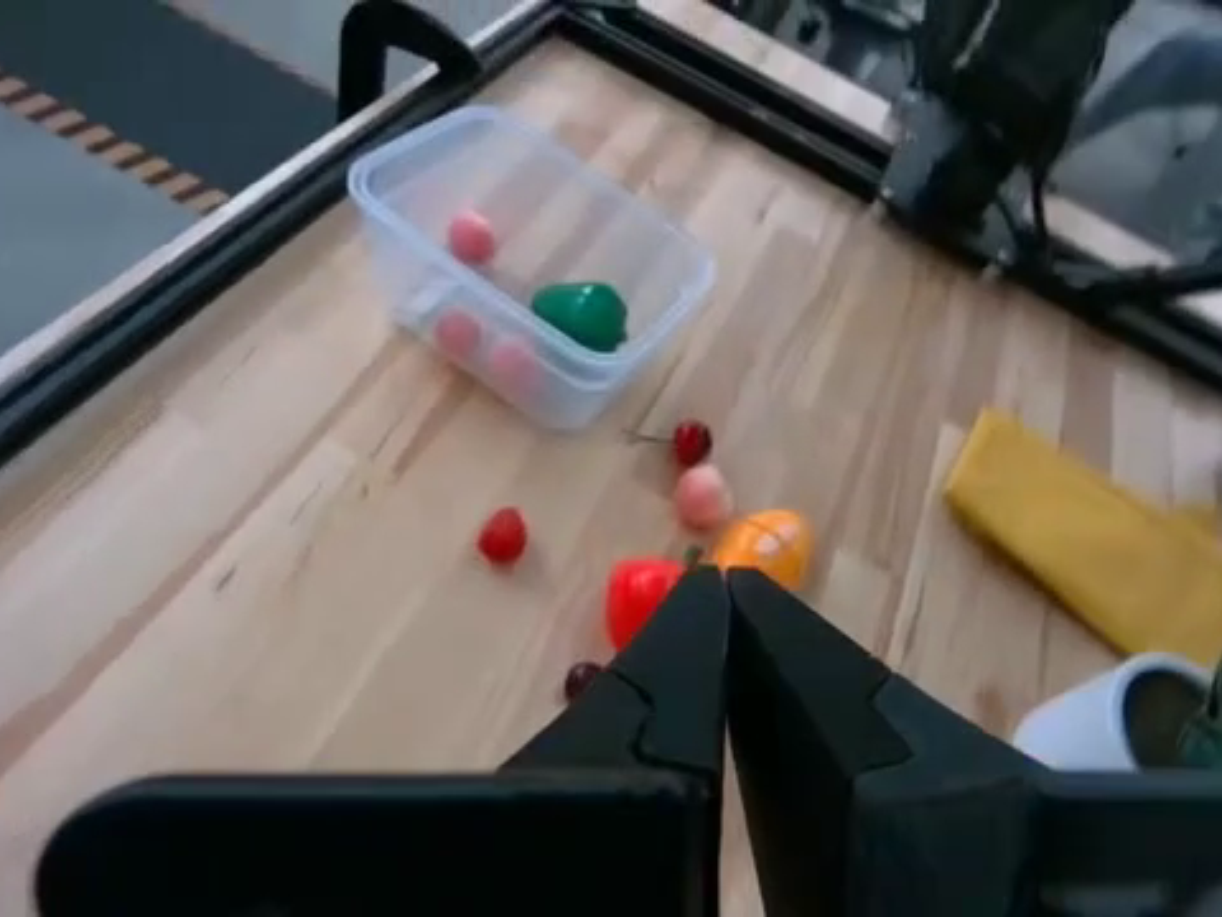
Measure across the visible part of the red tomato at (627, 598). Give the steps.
Real span ≈ 3.8 cm
Opposite edges: (606, 626), (657, 559)
Span in pixels = √((657 - 606)² + (626 - 559)²) = 84 px
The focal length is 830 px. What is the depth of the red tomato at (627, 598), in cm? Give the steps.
Distance = focal length · real span / span in pixels = 830 · 3.8 / 84 = 37.5 cm
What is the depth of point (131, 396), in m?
0.39
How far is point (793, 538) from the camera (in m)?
0.43
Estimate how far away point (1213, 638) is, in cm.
50.6
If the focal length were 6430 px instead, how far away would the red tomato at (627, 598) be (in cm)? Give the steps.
Distance = focal length · real span / span in pixels = 6430 · 3.8 / 84 = 290.9 cm
